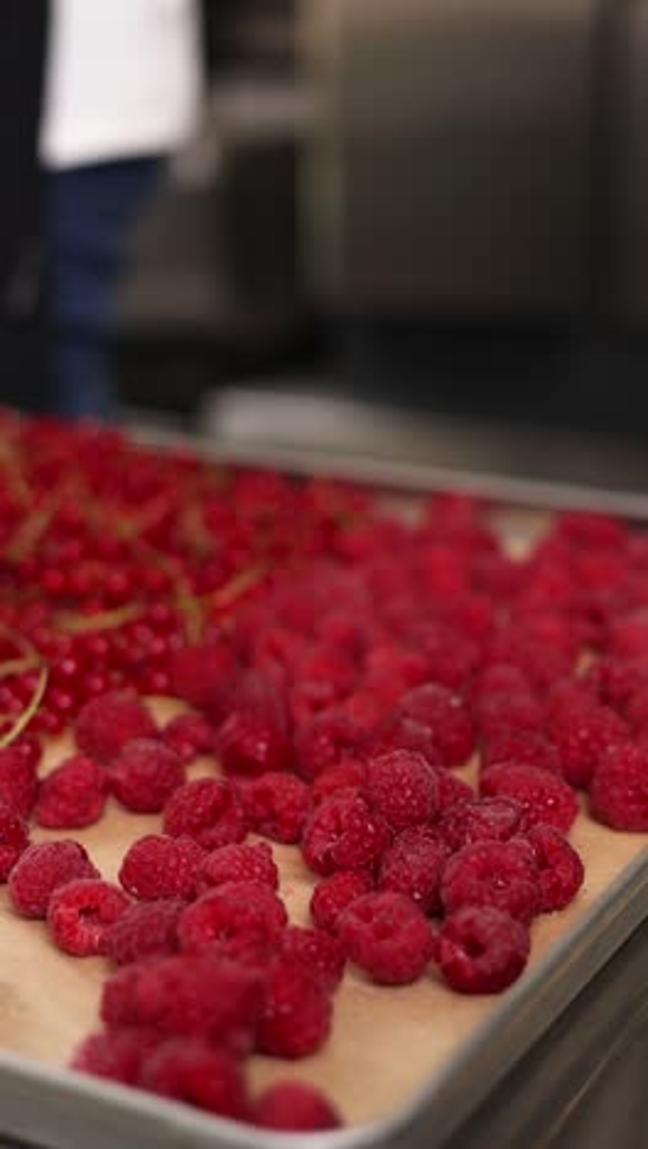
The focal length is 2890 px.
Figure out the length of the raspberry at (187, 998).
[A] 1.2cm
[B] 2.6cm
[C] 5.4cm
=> [B] 2.6cm
